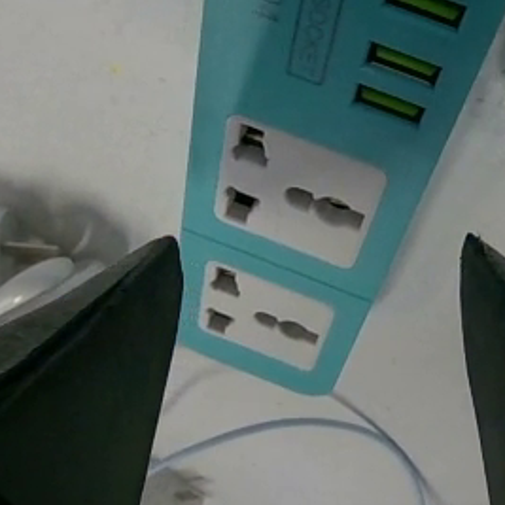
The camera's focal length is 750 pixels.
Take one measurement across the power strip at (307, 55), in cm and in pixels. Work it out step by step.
Physical size ≈ 4.7 cm
Edge pixels: (205, 19), (460, 110)
Size in pixels = √((460 − 205)² + (110 − 19)²) = 271 px
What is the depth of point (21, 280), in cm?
22.0
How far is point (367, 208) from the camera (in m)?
0.151
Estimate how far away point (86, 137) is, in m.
0.210
